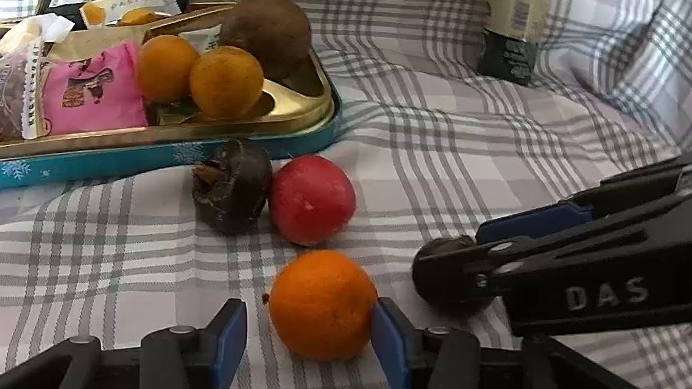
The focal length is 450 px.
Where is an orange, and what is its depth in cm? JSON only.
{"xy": [322, 304], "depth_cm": 15.3}
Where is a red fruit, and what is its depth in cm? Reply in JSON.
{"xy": [312, 201], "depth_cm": 20.5}
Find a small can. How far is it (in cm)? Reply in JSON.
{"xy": [511, 33], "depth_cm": 36.0}
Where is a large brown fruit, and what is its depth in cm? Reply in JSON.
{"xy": [267, 27], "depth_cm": 26.6}
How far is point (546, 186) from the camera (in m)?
0.273
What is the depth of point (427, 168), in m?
0.270
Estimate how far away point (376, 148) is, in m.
0.275
